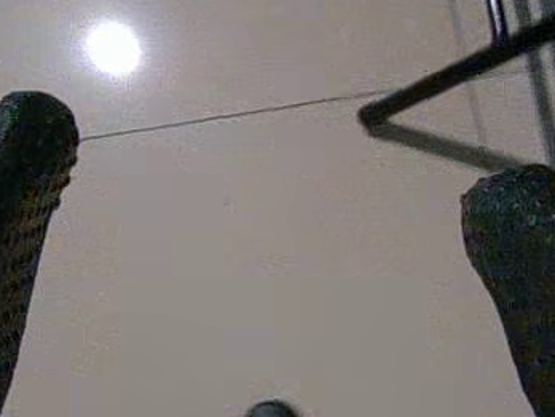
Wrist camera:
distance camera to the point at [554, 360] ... 0.08 m
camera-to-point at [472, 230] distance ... 0.11 m
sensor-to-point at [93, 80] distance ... 0.75 m
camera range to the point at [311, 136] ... 0.72 m
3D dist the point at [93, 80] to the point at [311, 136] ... 0.27 m
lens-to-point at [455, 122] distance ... 0.71 m
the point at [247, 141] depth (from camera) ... 0.72 m
